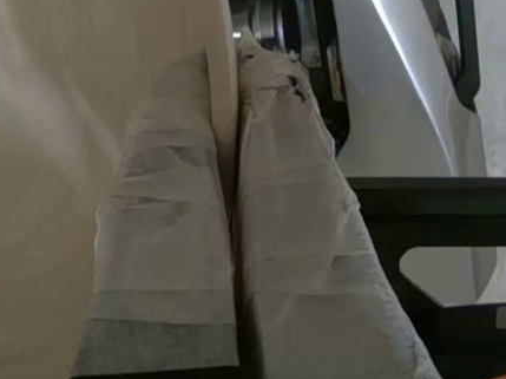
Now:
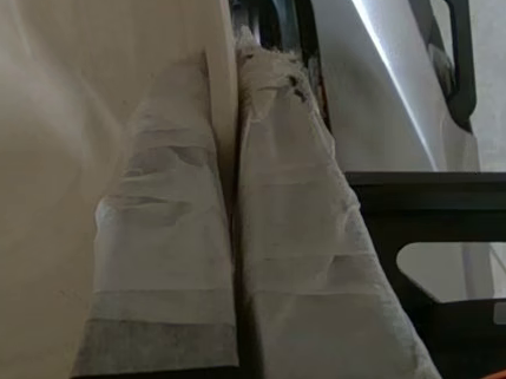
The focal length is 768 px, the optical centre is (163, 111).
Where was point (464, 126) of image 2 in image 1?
[469, 107]
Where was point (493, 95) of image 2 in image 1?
[496, 82]
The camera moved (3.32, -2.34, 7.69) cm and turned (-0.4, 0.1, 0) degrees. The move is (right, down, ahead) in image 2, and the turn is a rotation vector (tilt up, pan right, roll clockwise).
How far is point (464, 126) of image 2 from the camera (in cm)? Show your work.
Match in image 1: (469, 107)
Lens distortion: small
With the camera's turn undone = (469, 107) rotated by (0.4, -0.1, 0) degrees = (467, 102)
Parallax in y = 102 - 126 = -24 px
Pixels from centre = 102 - 111 = -9 px
Depth = (focal length * move down - pixels from centre * move ahead) / parallax = (768 * (-2.34) - (-9) * 7.69) / (-24) = (-1797.12 - (-69.21)) / (-24) = -1727.91 / (-24) = 72.0 cm
